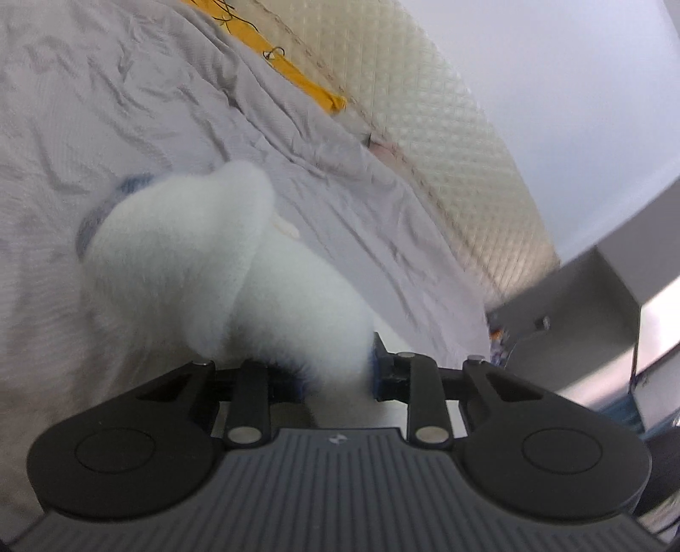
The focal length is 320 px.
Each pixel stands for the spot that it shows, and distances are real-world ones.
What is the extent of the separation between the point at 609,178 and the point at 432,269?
1187 millimetres

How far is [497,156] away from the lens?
3.619 feet

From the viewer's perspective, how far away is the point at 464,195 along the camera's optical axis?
47.25 inches

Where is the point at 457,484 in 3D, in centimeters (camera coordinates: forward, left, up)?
(4.7, -2.1, -3.9)

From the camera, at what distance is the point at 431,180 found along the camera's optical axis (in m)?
1.169

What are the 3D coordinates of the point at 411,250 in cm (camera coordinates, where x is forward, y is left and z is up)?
(95.8, -20.1, 6.4)

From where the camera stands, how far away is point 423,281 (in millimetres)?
968

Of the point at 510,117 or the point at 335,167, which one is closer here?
the point at 335,167

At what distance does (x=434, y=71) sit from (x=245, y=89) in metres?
0.673

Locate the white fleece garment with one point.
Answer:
[221, 272]

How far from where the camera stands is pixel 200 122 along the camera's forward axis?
1.490ft

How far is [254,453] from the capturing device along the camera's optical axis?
0.184ft

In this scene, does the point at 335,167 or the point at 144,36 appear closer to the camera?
the point at 144,36

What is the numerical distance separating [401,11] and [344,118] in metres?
0.447

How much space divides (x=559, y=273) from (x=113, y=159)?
182.3 cm

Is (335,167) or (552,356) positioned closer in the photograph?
(335,167)

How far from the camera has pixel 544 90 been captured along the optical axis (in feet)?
3.282

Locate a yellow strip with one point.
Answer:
(298, 81)

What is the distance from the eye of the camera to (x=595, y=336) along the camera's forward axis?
4.452 ft

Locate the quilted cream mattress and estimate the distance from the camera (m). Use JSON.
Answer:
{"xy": [425, 111], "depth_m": 1.016}
